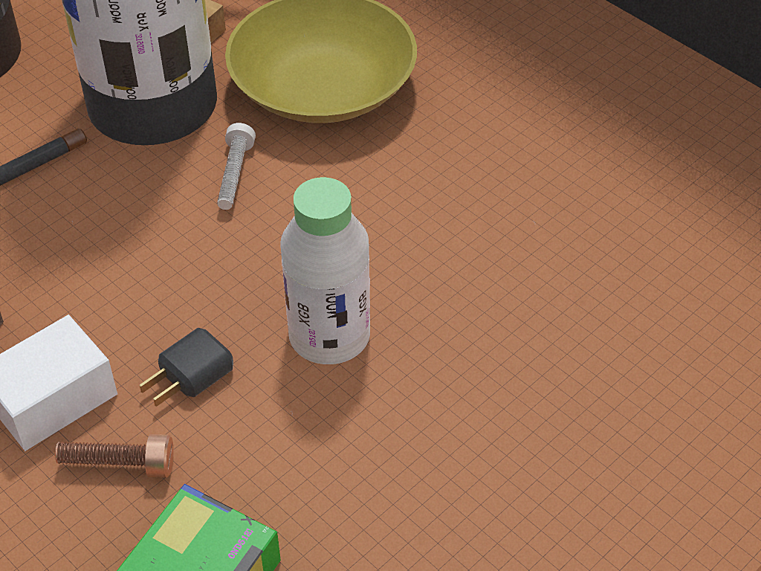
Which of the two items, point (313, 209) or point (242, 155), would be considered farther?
point (242, 155)

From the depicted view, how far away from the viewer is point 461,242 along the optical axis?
83.5 centimetres

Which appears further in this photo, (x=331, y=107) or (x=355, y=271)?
(x=331, y=107)

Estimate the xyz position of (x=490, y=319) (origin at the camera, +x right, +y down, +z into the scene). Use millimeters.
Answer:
(65, 20, 796)

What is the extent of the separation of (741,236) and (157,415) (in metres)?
0.37

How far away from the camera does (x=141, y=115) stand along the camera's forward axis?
34.33 inches

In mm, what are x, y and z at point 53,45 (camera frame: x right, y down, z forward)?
(-231, -169, 958)

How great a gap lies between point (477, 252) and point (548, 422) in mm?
130

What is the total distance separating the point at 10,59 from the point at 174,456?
353 millimetres

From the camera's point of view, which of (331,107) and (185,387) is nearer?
(185,387)

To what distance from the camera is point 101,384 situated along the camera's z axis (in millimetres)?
745

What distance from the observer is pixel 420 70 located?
93.9 cm

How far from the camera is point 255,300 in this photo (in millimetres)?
806

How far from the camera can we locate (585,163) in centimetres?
87.9

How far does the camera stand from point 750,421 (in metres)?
0.75

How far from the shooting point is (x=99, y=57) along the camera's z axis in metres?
0.84

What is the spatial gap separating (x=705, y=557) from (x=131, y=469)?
1.001ft

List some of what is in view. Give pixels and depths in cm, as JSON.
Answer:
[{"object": "block", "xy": [52, 381], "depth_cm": 72.6}, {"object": "bottle", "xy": [326, 274], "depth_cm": 71.5}]
